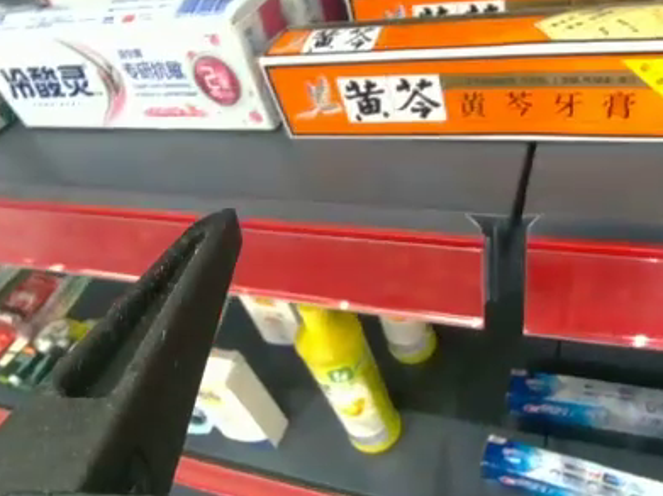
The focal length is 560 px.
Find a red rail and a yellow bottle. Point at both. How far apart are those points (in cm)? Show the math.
Red rail: at (345, 264), depth ≈ 25.1 cm
Yellow bottle: at (345, 374), depth ≈ 49.8 cm
Gap across the image ≈ 10.3 cm
Depth gap = 49.8 - 25.1 = 24.7 cm
Distance = √(gap across the image² + depth gap²) = √(10.3² + 24.7²) = 26.8 cm
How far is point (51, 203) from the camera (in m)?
0.31
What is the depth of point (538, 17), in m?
0.23
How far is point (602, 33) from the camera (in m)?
0.22
